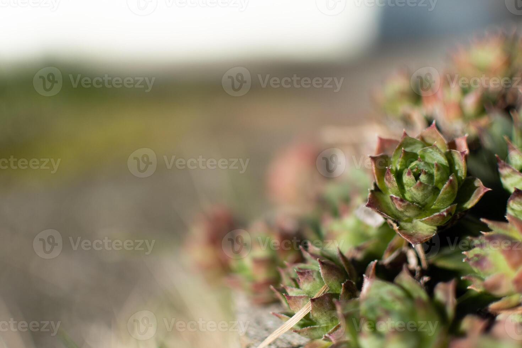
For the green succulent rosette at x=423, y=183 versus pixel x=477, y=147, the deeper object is pixel x=477, y=147.
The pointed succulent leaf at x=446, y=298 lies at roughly 15.1 centimeters from the camera.
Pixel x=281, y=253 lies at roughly 23.7 centimeters from the camera.
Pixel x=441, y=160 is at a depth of 17.0 centimeters.
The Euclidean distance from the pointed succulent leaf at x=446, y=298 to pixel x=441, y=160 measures 4.1 centimeters.
